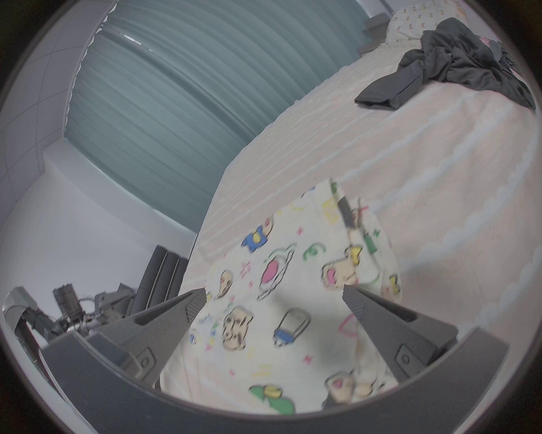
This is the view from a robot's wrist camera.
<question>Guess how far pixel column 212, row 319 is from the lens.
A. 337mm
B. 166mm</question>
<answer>B.</answer>
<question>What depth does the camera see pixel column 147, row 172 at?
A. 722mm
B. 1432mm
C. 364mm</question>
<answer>B.</answer>
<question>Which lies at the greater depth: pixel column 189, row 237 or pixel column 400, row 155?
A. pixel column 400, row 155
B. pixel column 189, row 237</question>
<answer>B.</answer>
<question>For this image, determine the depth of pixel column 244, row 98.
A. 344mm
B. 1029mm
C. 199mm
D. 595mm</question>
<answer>B.</answer>
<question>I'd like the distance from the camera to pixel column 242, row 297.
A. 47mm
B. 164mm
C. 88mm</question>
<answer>B.</answer>
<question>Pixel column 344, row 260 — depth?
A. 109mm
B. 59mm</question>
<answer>A.</answer>
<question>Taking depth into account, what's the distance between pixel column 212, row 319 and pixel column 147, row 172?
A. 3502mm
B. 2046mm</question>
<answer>B.</answer>
